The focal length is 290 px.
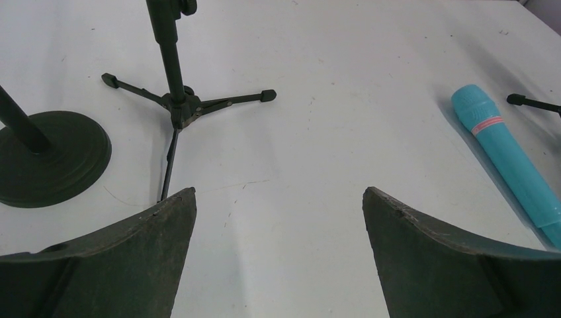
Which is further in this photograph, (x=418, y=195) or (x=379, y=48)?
(x=379, y=48)

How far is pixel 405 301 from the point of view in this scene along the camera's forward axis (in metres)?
0.10

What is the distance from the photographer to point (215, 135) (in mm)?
338

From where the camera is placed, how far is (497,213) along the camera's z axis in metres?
0.33

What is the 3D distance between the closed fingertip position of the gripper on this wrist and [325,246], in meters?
0.15

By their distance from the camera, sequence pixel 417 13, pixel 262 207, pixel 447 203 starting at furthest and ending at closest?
1. pixel 417 13
2. pixel 447 203
3. pixel 262 207

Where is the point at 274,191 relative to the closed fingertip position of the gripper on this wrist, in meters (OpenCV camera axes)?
(-0.007, 0.016, 0.158)

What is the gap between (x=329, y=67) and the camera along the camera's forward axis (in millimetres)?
441

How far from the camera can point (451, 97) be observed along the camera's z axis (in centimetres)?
40.8

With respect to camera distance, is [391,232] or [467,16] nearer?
[391,232]

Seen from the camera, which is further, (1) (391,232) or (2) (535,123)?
(2) (535,123)

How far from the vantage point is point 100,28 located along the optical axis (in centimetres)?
41.4

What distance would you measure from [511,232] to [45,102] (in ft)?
1.83

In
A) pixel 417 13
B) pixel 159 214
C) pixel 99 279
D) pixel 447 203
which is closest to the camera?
pixel 99 279

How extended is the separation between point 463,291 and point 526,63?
0.66 meters

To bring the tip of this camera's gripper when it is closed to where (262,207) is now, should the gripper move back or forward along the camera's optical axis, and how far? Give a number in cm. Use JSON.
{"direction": "forward", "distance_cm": 14.6}

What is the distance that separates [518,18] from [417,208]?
0.62 metres

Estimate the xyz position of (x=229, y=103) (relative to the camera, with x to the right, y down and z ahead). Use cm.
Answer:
(-6.6, -6.9, 35.0)

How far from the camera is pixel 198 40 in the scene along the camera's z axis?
432mm

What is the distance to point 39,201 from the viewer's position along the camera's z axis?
259mm

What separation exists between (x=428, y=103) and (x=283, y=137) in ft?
0.78

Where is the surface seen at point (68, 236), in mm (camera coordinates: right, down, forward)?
(-192, 69, 252)

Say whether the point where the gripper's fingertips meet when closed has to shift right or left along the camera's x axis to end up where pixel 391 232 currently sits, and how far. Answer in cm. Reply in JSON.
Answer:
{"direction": "right", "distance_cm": 4.4}

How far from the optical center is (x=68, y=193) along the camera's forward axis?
0.27 meters

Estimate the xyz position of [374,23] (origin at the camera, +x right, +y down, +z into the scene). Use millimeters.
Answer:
(175, -257, 536)

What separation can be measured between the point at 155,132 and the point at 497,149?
41.7 cm

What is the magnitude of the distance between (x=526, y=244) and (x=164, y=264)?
15.09 inches
